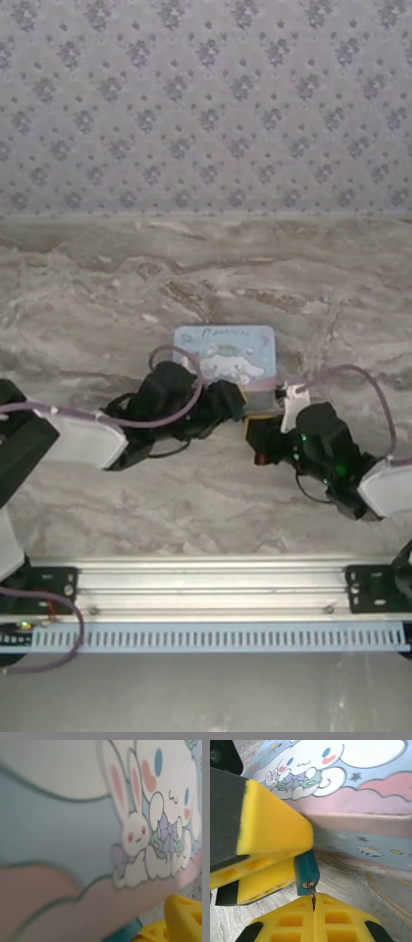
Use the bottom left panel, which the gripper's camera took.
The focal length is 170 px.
Prompt: please estimate depth for the padlock at (126, 932)
Response: 74mm

